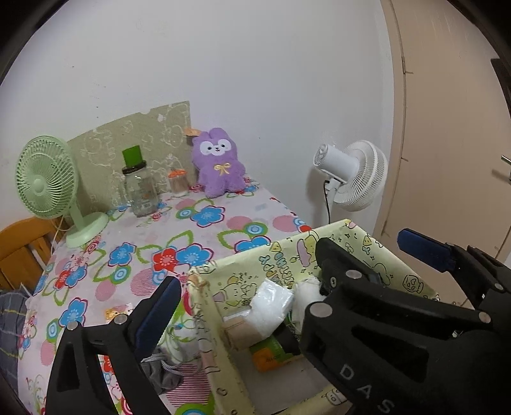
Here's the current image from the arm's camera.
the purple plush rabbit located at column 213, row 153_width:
11.8 cm
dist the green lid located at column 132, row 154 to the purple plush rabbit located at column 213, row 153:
22.5 cm
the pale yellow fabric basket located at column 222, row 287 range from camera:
19.0 cm
